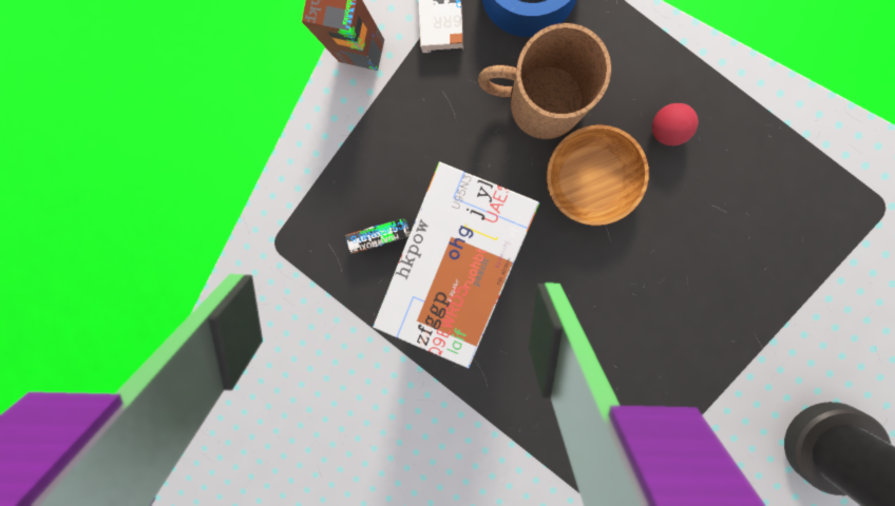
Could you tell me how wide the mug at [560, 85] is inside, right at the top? roughly 7 cm
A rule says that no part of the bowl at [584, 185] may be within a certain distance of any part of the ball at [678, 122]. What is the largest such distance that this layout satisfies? roughly 2 cm
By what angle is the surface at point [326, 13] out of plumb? roughly 90 deg
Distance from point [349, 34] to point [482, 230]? roughly 22 cm
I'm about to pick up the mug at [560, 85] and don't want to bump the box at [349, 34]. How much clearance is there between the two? roughly 11 cm
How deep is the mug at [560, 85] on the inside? roughly 9 cm
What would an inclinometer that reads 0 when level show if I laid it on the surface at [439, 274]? roughly 0 deg
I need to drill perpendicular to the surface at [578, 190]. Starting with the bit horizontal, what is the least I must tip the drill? roughly 90 deg
